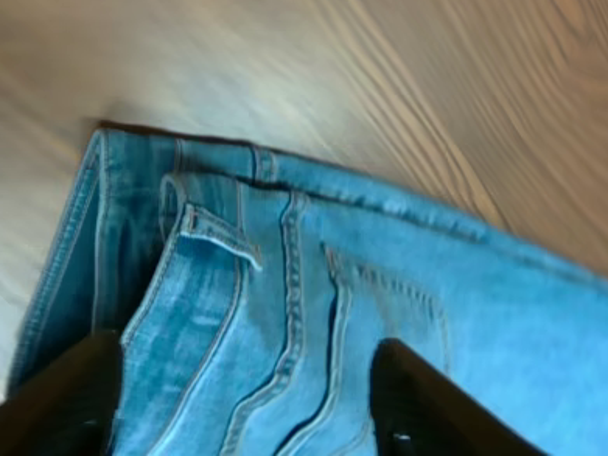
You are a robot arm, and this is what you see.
Does the jeans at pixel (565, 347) lie closer than 23 cm to the tips of the claw? Return JSON.
Answer: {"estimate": false}
